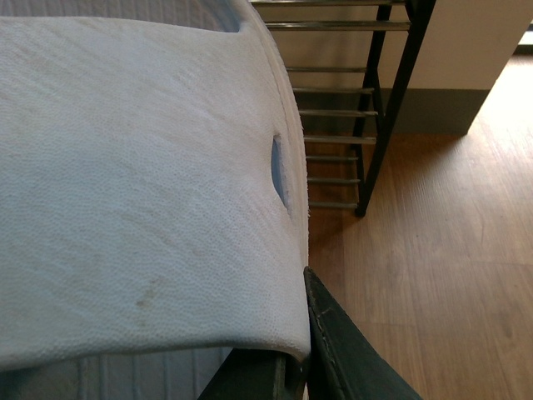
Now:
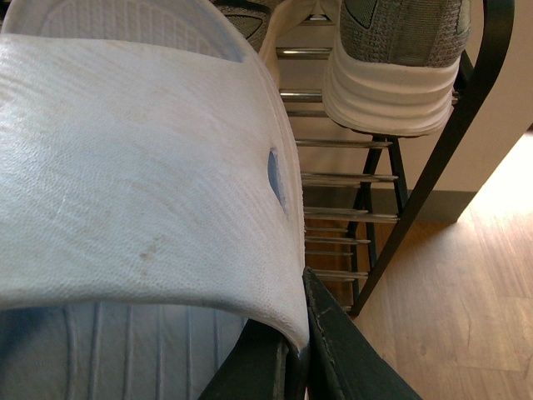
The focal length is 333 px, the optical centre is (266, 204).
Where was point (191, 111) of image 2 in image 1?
moved
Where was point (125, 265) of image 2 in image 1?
moved
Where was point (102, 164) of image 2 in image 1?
moved
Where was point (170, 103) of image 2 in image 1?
moved
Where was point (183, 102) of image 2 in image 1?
moved
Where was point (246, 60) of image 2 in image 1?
moved
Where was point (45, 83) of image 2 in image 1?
moved
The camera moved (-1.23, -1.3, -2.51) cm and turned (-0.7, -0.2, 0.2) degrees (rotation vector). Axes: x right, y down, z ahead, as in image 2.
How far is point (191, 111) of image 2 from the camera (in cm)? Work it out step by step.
Same point in image 1: it moved, so can't triangulate
Estimated depth: about 7.1 cm
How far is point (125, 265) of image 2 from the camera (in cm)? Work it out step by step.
Same point in image 1: it moved, so can't triangulate
Estimated depth: about 5.6 cm
